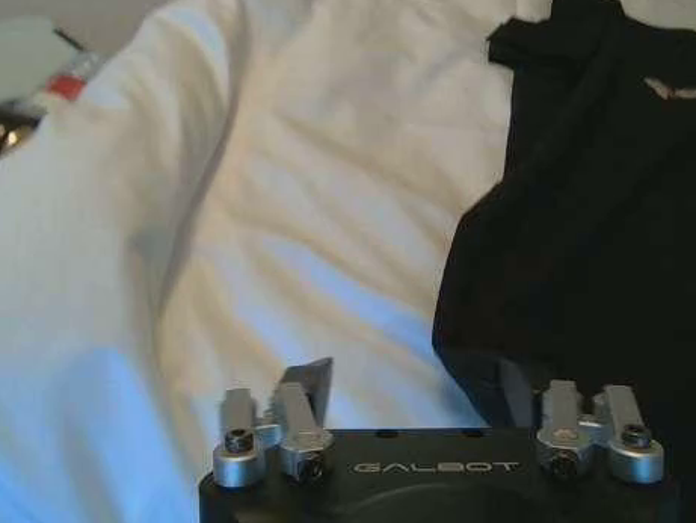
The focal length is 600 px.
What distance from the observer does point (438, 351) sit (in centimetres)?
26.9

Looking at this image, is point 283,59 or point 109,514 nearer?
point 109,514

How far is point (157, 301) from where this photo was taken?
0.286 m

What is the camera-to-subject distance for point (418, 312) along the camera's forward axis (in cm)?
30.9

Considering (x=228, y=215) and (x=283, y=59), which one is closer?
(x=228, y=215)

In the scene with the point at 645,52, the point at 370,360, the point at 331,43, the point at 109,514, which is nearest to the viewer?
the point at 109,514

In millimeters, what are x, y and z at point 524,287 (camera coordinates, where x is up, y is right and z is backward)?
(-14, 96, -318)

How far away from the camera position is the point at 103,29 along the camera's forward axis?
2.402ft

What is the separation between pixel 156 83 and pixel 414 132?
0.174 metres

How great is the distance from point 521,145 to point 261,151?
0.178 m

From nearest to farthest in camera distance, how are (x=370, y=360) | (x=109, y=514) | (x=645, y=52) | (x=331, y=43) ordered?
(x=109, y=514)
(x=370, y=360)
(x=331, y=43)
(x=645, y=52)

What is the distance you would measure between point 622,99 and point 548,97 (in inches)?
2.86

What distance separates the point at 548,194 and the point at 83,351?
0.279 meters

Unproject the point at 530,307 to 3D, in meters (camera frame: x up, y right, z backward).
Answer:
(-0.024, 0.097, -0.310)

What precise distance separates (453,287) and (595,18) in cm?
44.9

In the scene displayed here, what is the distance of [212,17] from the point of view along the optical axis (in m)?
0.448

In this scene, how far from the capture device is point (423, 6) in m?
0.570

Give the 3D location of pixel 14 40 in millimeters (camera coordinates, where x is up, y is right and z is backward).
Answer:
(236, -354, -644)

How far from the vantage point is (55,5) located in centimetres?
74.2

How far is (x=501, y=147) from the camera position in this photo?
0.416 meters

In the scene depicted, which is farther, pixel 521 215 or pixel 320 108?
pixel 320 108

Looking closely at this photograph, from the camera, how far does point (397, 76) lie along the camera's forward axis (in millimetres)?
465

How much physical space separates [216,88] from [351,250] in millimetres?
159
